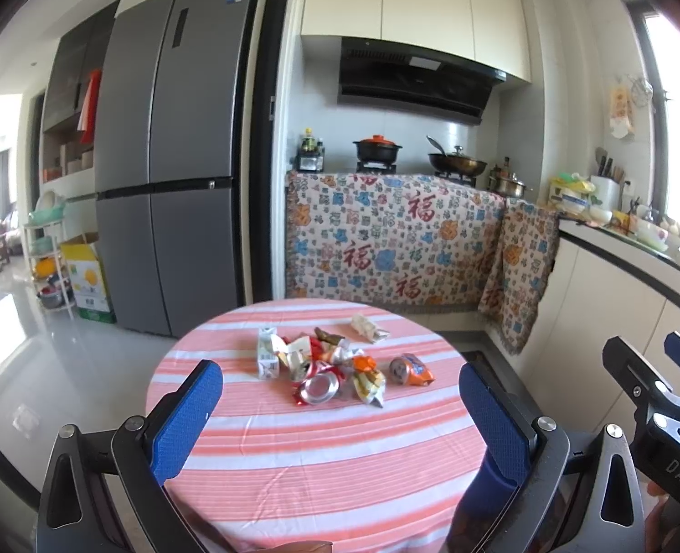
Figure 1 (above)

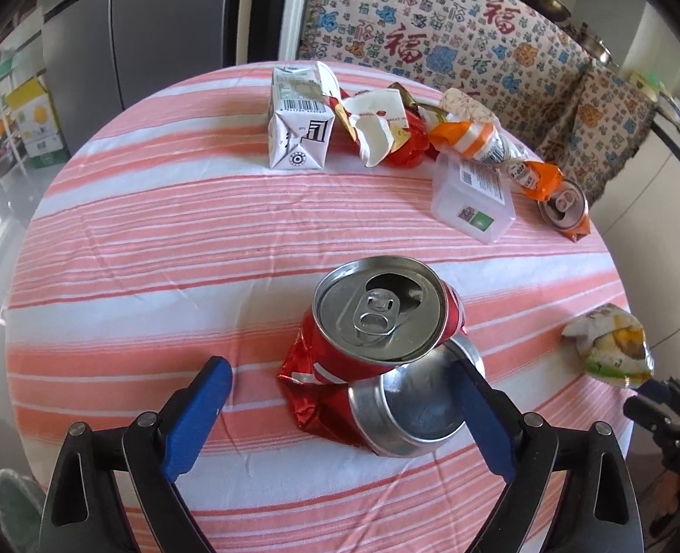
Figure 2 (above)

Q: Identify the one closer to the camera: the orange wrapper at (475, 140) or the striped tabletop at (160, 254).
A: the striped tabletop
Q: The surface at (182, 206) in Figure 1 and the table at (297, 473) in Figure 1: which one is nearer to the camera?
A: the table at (297, 473) in Figure 1
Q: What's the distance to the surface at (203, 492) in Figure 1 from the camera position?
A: 27.2 centimetres
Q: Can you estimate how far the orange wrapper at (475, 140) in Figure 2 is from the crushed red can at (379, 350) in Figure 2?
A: 16.7 centimetres
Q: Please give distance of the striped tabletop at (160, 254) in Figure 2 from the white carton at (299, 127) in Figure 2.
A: 12.1 centimetres
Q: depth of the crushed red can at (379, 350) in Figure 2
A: 9.2 centimetres
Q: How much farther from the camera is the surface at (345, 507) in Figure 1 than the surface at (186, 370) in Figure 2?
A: 17.3 centimetres
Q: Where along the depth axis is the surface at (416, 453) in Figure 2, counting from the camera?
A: 9.7 centimetres
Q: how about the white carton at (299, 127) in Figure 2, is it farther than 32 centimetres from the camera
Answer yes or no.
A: no
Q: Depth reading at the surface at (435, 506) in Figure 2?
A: 9.9 centimetres
